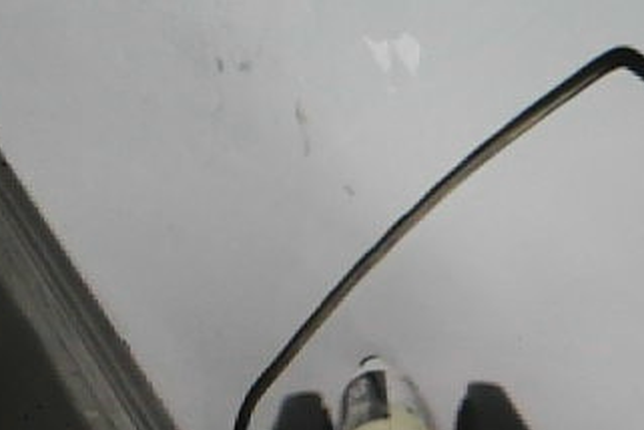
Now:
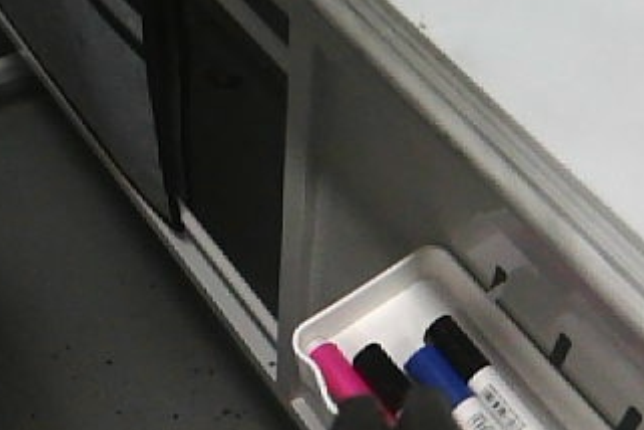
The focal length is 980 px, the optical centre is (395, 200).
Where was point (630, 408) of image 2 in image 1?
out of view
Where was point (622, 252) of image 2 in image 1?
out of view
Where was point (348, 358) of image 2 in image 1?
out of view
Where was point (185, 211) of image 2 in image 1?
hidden
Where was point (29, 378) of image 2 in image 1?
out of view
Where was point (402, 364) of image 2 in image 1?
out of view
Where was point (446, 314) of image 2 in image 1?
out of view
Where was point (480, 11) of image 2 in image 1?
out of view
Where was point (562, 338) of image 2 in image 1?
out of view
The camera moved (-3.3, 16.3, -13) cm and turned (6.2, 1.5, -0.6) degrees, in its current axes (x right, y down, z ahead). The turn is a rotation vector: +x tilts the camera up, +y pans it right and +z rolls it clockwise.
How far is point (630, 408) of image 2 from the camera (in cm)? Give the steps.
Same point in image 1: out of view, so can't triangulate
Estimated depth ≈ 39.8 cm
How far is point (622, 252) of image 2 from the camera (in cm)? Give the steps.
Same point in image 1: out of view, so can't triangulate
Estimated depth ≈ 27.3 cm
